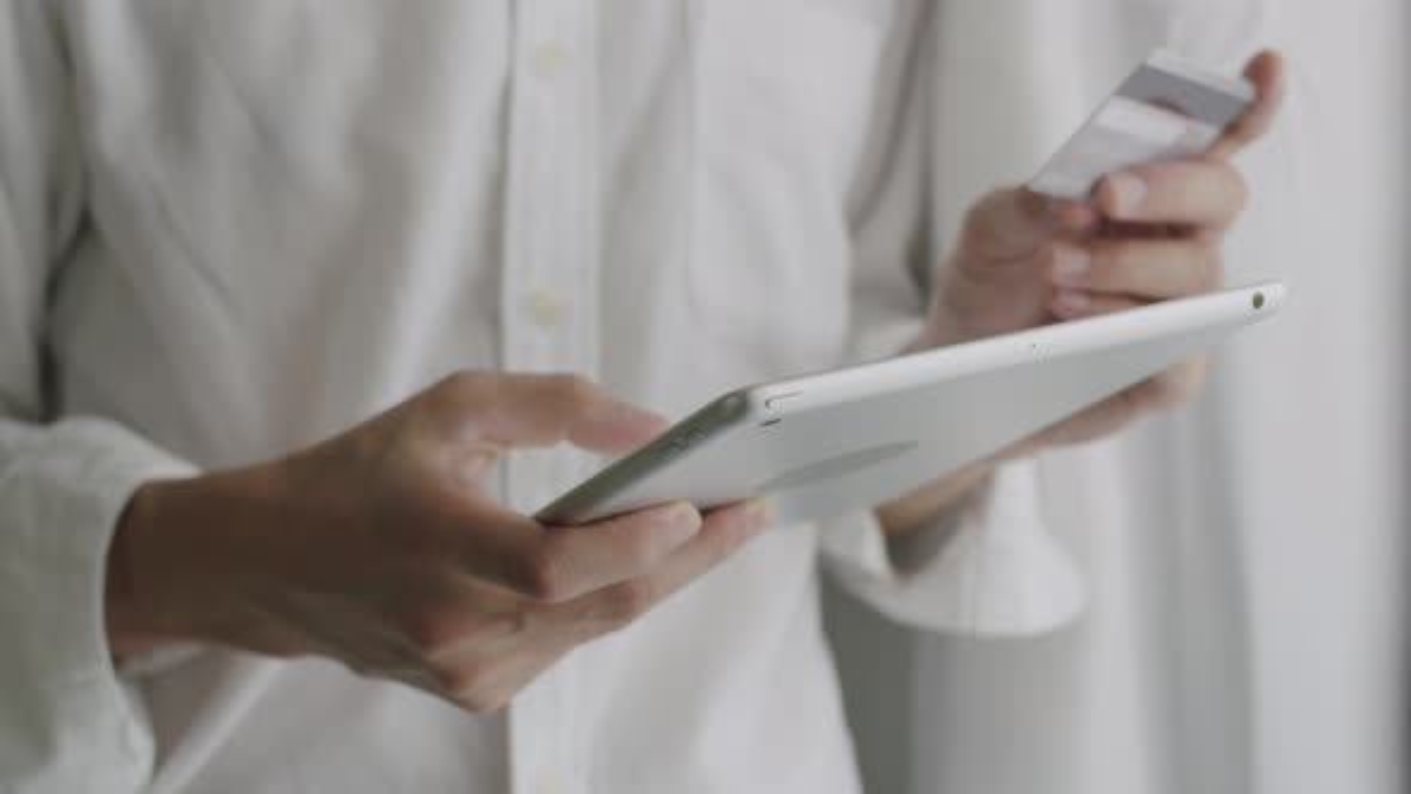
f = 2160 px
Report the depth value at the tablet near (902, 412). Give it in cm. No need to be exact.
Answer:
It's 60 centimetres away.
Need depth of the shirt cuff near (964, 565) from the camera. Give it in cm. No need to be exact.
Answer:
Close to 90 centimetres.
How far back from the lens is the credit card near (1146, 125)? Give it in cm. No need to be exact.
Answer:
Around 72 centimetres.
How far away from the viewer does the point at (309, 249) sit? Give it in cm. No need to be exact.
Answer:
About 76 centimetres.
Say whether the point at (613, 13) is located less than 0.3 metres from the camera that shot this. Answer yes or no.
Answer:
No
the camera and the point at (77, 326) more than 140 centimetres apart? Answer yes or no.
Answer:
No
